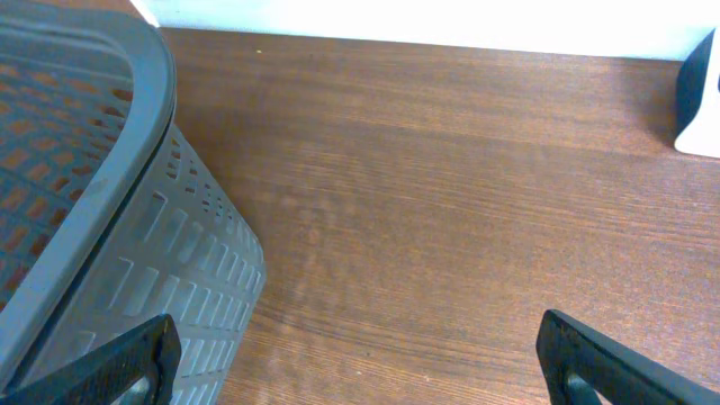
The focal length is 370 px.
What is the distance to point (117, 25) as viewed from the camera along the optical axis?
17.9 cm

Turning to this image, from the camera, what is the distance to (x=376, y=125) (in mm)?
485

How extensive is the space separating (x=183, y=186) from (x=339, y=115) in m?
0.316

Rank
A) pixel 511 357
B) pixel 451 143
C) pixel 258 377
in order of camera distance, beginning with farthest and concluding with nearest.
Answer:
pixel 451 143 > pixel 258 377 > pixel 511 357

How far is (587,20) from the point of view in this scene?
45.0 cm

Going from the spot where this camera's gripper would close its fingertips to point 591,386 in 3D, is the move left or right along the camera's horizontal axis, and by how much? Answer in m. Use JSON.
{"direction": "right", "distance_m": 0.049}

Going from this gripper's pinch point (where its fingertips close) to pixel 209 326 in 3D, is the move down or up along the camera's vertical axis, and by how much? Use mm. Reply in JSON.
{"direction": "down", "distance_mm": 63}

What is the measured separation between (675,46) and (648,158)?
0.159m

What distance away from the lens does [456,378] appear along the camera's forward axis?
352mm

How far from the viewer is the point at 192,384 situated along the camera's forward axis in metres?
0.286

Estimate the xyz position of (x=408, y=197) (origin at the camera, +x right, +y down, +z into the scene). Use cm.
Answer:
(5.7, -0.8, 43.7)

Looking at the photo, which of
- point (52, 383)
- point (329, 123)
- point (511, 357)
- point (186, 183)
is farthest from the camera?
point (329, 123)

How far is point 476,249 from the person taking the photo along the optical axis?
0.401 metres

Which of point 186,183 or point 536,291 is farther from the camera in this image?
point 536,291

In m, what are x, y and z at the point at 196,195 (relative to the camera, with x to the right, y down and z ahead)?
(-0.104, -0.005, 0.230)

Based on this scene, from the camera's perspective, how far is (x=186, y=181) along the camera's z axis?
0.216 metres

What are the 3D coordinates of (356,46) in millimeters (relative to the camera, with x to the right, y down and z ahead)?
(-7, -236, 548)

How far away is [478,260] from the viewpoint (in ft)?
1.298

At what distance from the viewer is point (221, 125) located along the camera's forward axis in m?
0.520

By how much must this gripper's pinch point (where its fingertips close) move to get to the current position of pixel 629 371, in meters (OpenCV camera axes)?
(0.050, -0.003, -0.029)

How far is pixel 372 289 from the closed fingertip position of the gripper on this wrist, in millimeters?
309

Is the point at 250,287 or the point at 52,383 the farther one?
the point at 250,287

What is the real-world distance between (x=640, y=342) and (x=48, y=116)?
56.4 cm

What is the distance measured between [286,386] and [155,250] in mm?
238

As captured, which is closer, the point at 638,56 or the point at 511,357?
the point at 511,357

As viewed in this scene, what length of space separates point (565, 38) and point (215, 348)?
54.5cm

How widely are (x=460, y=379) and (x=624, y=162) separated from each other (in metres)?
0.310
